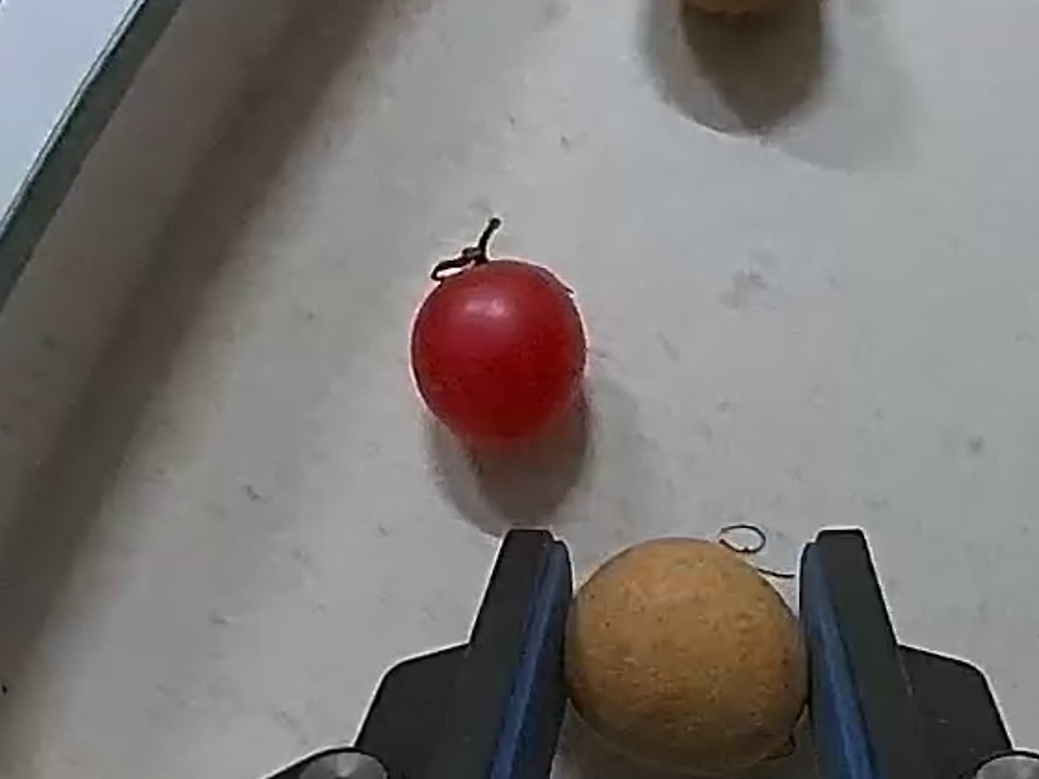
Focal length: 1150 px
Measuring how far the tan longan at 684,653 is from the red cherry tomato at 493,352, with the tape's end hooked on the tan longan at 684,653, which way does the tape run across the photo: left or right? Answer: left
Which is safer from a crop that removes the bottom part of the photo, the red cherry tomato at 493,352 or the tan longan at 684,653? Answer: the red cherry tomato
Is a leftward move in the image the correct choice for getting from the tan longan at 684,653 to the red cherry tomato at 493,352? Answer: yes
